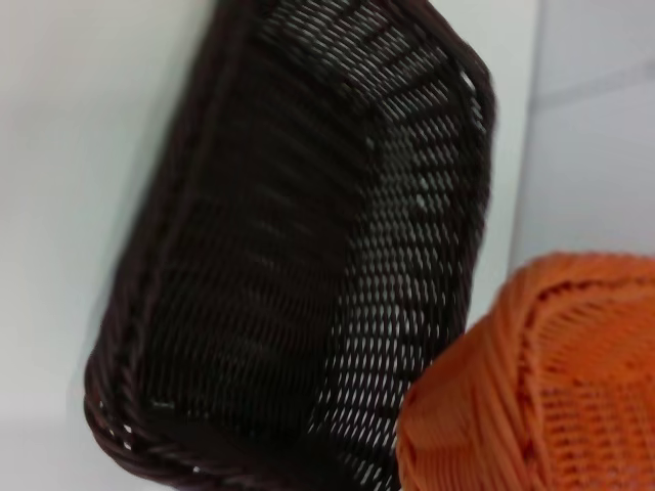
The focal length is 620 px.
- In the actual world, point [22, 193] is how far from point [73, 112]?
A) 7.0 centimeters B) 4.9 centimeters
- B
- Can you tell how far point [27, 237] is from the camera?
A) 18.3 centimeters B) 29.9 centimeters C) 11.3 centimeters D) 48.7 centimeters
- B
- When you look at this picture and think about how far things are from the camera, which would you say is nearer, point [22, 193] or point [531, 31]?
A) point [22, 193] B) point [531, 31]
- A
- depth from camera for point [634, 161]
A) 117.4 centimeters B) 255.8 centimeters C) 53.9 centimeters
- C
